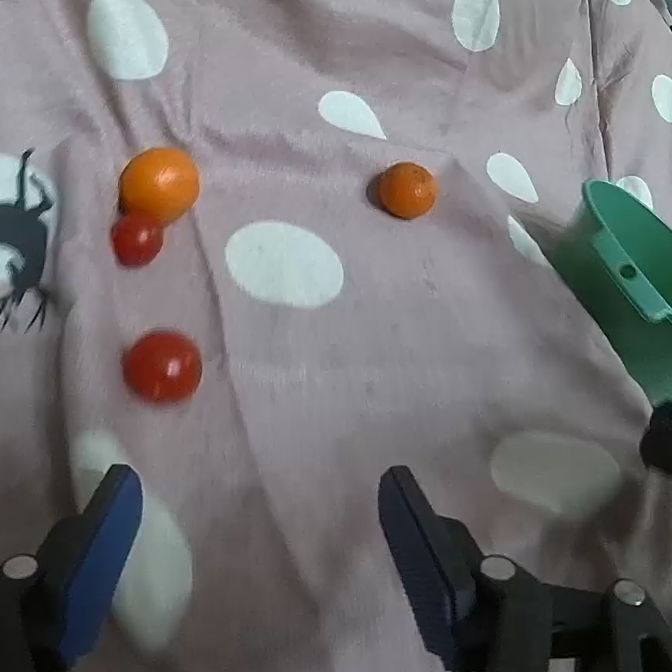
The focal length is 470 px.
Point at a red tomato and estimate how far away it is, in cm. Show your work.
Pixel: (160, 367)
Edge pixels: (123, 366), (201, 366)
Size in pixels = 201 - 123 = 78 px
True size ≈ 3.0 cm
Depth = focal length * true size / size in pixels = 470 * 3.0 / 78 = 18.1 cm
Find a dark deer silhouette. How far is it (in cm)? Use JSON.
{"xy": [6, 224], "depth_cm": 19.8}
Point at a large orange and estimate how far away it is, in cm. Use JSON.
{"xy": [160, 179], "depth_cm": 22.5}
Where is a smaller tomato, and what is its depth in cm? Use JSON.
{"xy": [135, 234], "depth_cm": 21.9}
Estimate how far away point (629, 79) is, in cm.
38.6
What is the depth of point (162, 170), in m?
0.226
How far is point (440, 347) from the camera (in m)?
0.243
